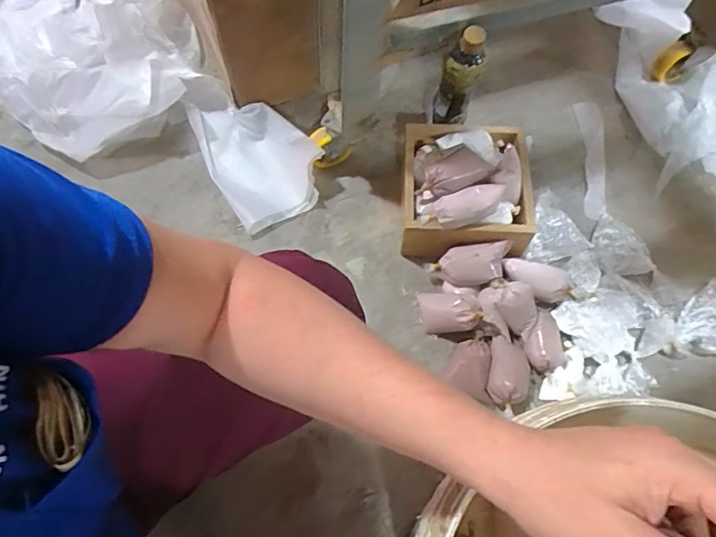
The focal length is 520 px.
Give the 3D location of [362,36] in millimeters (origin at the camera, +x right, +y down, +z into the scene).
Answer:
(5, -264, 590)

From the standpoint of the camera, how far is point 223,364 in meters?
0.33

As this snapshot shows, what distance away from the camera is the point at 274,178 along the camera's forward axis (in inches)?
32.53

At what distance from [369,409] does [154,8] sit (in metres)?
0.85

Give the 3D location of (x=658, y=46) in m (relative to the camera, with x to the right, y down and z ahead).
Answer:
(0.526, -0.390, 0.915)

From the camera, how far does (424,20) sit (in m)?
0.68

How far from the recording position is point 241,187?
831 mm

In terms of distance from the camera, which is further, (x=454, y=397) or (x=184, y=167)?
(x=184, y=167)

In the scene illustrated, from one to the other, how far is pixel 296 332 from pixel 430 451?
3.93 inches

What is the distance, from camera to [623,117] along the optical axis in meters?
0.91

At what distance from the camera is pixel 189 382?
0.39m

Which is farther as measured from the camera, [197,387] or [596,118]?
[596,118]

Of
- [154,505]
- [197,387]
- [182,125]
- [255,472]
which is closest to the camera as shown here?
[197,387]

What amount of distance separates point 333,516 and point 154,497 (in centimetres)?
29.1

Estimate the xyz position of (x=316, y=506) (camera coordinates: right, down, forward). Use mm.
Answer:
(-53, 302, 659)

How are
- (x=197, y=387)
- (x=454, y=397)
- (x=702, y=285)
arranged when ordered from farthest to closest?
(x=702, y=285) > (x=197, y=387) > (x=454, y=397)

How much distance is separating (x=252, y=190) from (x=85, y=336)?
604mm

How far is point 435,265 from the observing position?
0.76 m

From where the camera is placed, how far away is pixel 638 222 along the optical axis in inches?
32.11

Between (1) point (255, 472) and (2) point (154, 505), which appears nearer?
(2) point (154, 505)

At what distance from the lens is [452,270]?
2.403 ft

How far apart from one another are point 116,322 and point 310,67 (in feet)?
2.44

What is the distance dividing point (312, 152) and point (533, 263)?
36.7 centimetres
